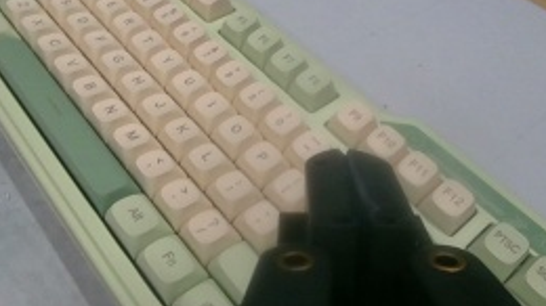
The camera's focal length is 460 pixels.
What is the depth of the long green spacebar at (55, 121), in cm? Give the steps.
Physical size ≈ 1.7 cm
Edge pixels: (42, 132), (74, 108)
Size in the image = √((74 − 42)² + (132 − 108)²) = 40 px
Distance from the camera = focal length × physical size ÷ size in the image = 460 × 1.7 ÷ 40 = 19.6 cm
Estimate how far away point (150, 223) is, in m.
0.172
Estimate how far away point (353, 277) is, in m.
0.080
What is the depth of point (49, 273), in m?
0.184
